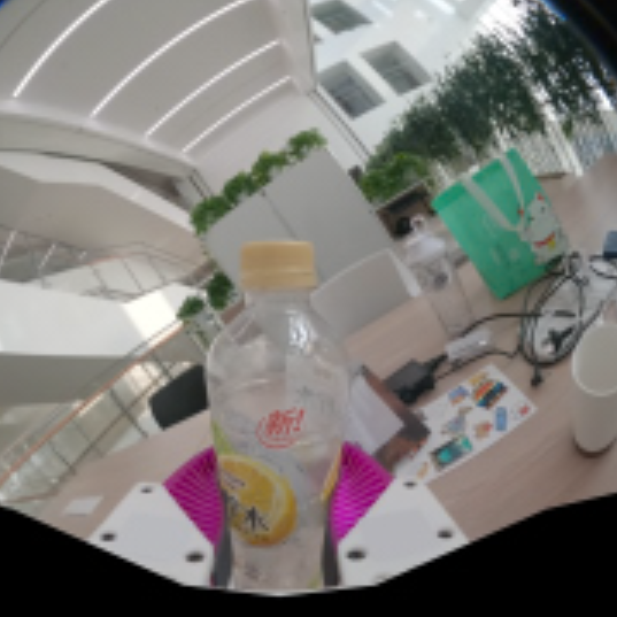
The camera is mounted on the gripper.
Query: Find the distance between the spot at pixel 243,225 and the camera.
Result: 2.915 m
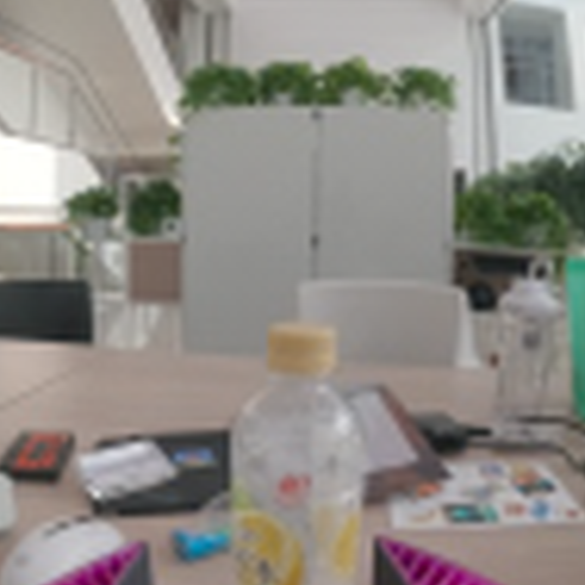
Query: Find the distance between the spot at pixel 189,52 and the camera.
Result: 8.502 m
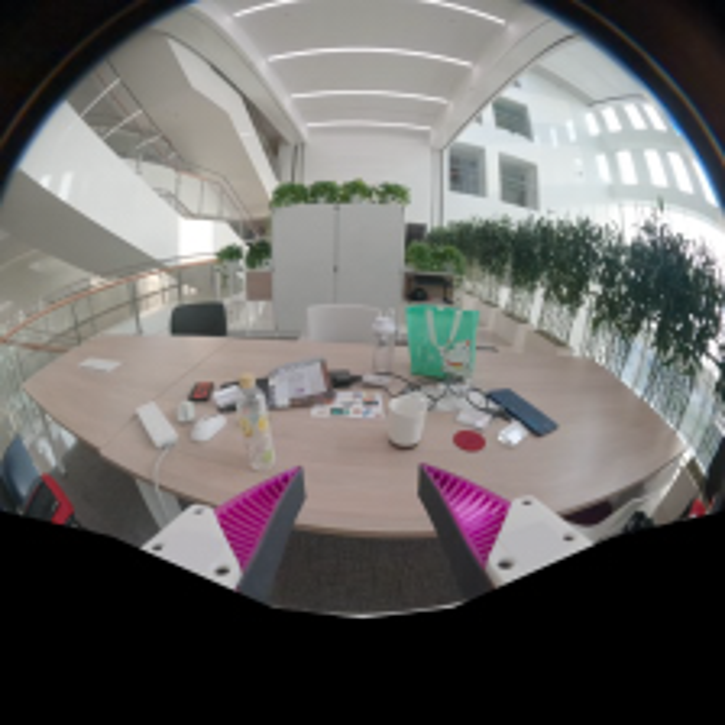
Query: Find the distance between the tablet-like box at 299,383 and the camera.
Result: 0.928 m
